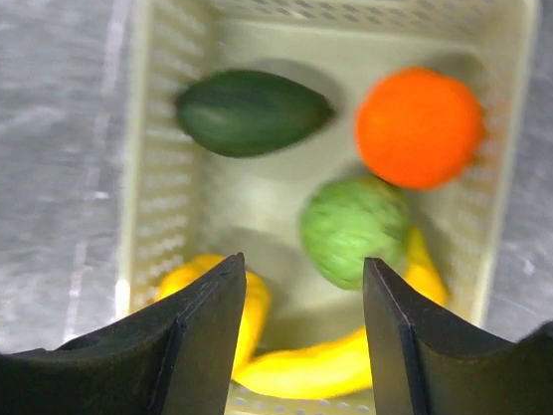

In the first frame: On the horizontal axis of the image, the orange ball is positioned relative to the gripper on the right.
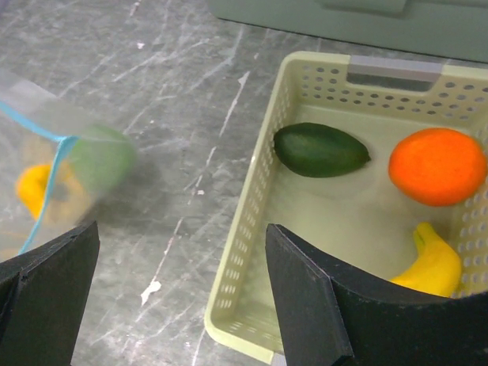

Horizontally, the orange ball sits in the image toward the right.
